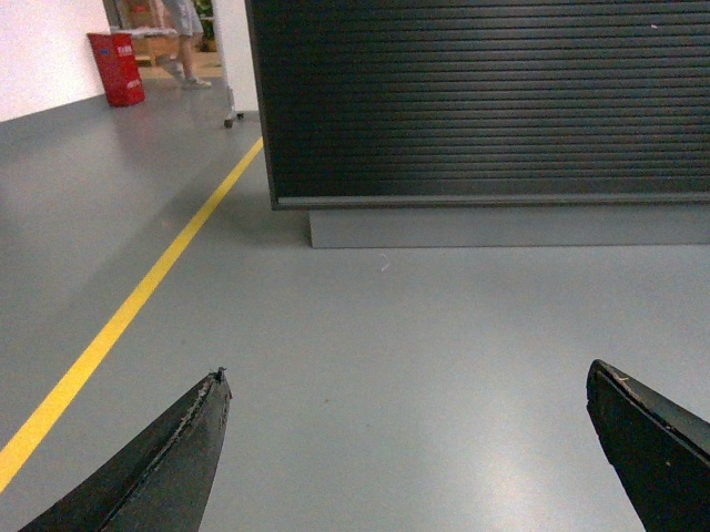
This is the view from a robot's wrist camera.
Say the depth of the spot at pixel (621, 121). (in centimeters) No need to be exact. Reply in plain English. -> It's 114cm away.
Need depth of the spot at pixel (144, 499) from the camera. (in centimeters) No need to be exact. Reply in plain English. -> 7cm, roughly.
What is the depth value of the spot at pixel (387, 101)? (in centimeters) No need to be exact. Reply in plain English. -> 111cm, roughly.
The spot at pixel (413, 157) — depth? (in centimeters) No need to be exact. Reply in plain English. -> Maybe 118cm.
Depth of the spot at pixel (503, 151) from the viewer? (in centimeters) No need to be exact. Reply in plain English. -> Estimated at 118cm.
